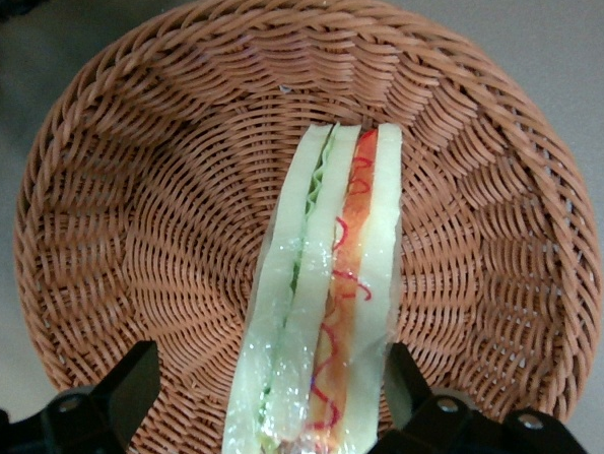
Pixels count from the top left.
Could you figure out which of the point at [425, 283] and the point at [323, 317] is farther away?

the point at [425, 283]

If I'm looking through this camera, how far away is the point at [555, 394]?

18.1 centimeters

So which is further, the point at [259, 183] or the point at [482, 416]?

the point at [259, 183]

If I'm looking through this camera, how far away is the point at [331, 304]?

14.3 centimeters

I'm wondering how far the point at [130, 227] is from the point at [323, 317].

15.8 centimeters

